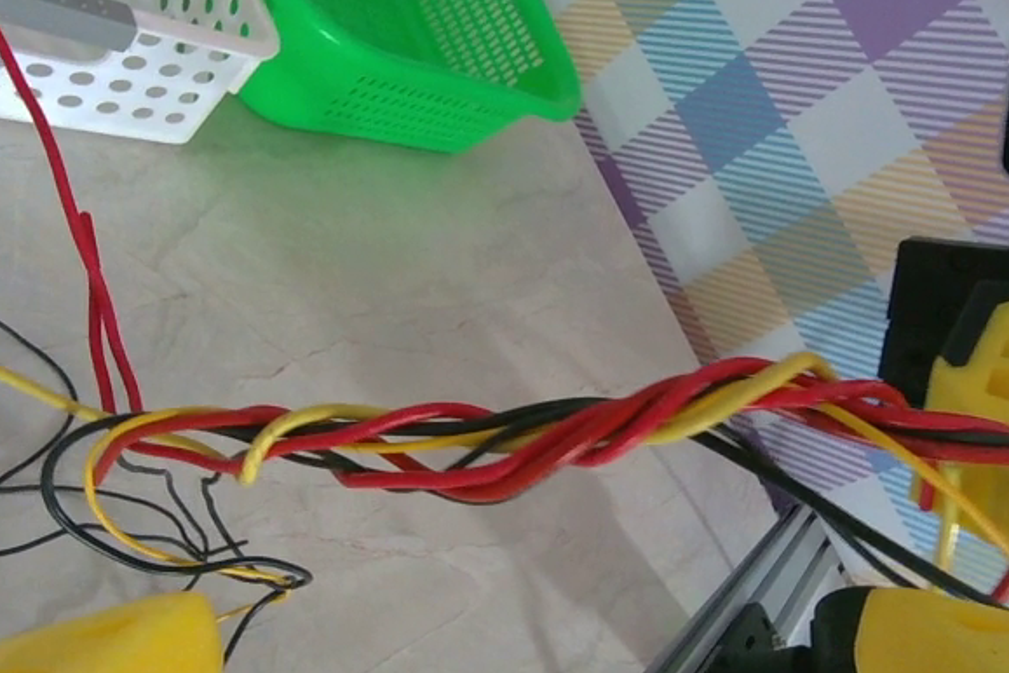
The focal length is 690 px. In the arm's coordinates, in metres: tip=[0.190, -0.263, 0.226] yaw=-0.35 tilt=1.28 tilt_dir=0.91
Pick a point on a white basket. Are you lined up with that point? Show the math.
White basket: at (142, 53)
Where the gripper would land if it went straight down: below the image
Offset right in the image ~ -0.087 m
Offset up in the image ~ 0.236 m
Image right, in the arm's axes = (cos(yaw), sin(yaw)) = (cos(-0.35), sin(-0.35)) = (0.939, -0.343)
Image up, in the arm's axes = (-sin(yaw), cos(yaw)) = (0.343, 0.939)
Move = offset right * image right + offset up * image up = -0.087 * (0.939, -0.343) + 0.236 * (0.343, 0.939) = (-0.001, 0.251) m
Target = tip + move = (0.190, -0.263) + (-0.001, 0.251) = (0.189, -0.012) m
Length of the move = sqrt((-0.001)**2 + 0.251**2) = 0.251 m
Lined up (within 0.02 m)? 0.251 >= 0.02, so no
